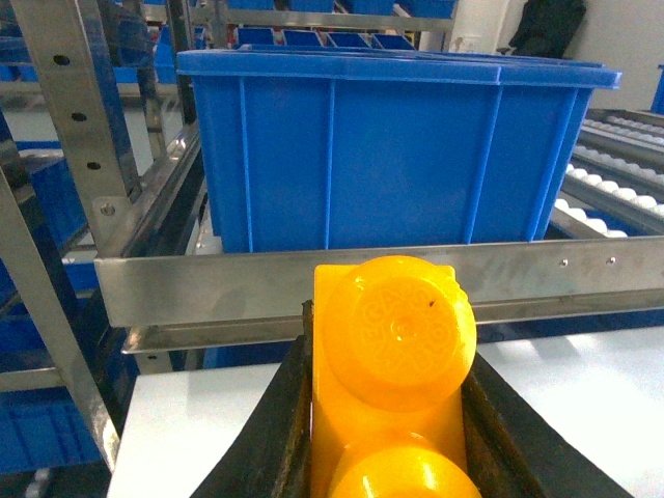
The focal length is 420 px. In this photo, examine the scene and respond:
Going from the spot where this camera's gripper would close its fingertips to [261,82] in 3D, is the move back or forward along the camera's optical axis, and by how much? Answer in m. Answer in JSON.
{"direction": "forward", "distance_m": 0.202}

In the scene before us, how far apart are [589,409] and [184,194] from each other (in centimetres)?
58.3

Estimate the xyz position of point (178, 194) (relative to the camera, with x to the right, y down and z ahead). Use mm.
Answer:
(-220, -86, 564)

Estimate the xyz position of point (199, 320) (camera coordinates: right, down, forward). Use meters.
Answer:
(-0.131, 0.057, 0.385)

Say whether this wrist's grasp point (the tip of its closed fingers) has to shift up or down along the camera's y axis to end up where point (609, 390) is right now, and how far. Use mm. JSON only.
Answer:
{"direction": "down", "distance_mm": 135}

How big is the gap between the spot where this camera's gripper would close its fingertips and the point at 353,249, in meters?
0.279

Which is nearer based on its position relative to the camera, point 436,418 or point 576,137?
point 436,418

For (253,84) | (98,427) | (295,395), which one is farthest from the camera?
(98,427)

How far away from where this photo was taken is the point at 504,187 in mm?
380

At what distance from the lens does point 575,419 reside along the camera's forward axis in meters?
0.457

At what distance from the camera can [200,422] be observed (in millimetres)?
425

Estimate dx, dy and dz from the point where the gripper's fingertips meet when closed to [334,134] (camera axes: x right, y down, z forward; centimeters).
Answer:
(-1.4, -12.1, 22.9)

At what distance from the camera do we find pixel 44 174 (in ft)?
2.663

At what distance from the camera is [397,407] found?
72mm

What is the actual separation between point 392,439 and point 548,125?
0.365 m

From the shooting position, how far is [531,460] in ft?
0.204

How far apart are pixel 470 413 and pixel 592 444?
465 millimetres

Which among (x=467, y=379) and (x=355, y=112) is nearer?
(x=467, y=379)

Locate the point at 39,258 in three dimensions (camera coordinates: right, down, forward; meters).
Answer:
(-0.326, 0.001, 0.448)

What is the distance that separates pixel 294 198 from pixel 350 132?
2.80 inches

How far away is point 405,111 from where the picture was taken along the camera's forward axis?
13.02 inches

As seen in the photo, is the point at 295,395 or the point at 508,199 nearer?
the point at 295,395

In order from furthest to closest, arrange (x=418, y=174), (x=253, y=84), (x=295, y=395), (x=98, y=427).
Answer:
(x=98, y=427), (x=418, y=174), (x=253, y=84), (x=295, y=395)

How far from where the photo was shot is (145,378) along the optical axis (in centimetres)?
46.4

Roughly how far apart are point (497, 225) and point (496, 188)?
39 mm

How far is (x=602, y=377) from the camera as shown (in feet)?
1.664
